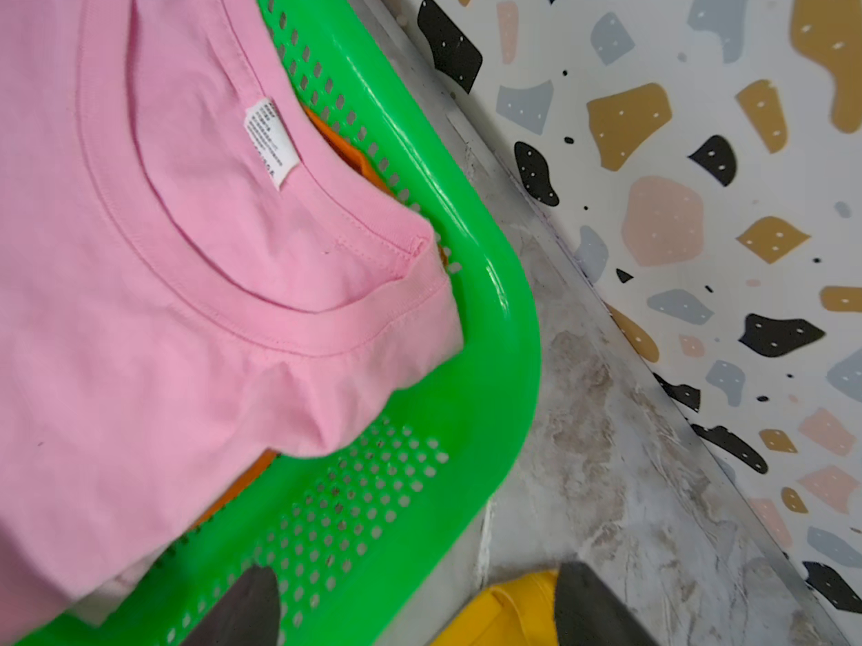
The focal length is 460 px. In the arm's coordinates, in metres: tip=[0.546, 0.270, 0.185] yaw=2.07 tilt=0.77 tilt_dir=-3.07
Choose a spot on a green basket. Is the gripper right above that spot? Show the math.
Green basket: at (354, 520)
Where the gripper would land: (321, 508)
Offset right in the image ~ 0.010 m
Offset up in the image ~ -0.003 m
Image right, in the arm's axes = (cos(yaw), sin(yaw)) = (cos(2.07), sin(2.07)) = (-0.479, 0.878)
Image up, in the arm's axes = (-sin(yaw), cos(yaw)) = (-0.878, -0.479)
Move = offset right * image right + offset up * image up = 0.010 * (-0.479, 0.878) + (-0.003) * (-0.878, -0.479) = (-0.002, 0.010) m
Target = tip + move = (0.546, 0.270) + (-0.002, 0.010) = (0.544, 0.280) m
Length of the move = sqrt((-0.002)**2 + 0.010**2) = 0.010 m
Lined up (within 0.02 m)? 0.010 < 0.02, so yes
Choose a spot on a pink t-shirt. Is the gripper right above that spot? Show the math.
Pink t-shirt: at (65, 313)
Where the gripper would land: (321, 508)
Offset right in the image ~ -0.101 m
Offset up in the image ~ 0.069 m
Image right, in the arm's axes = (cos(yaw), sin(yaw)) = (cos(2.07), sin(2.07)) = (-0.479, 0.878)
Image up, in the arm's axes = (-sin(yaw), cos(yaw)) = (-0.878, -0.479)
Move = offset right * image right + offset up * image up = -0.101 * (-0.479, 0.878) + 0.069 * (-0.878, -0.479) = (-0.012, -0.122) m
Target = tip + move = (0.546, 0.270) + (-0.012, -0.122) = (0.534, 0.148) m
Length of the move = sqrt((-0.012)**2 + (-0.122)**2) = 0.123 m
Lined up (within 0.02 m)? 0.123 >= 0.02, so no
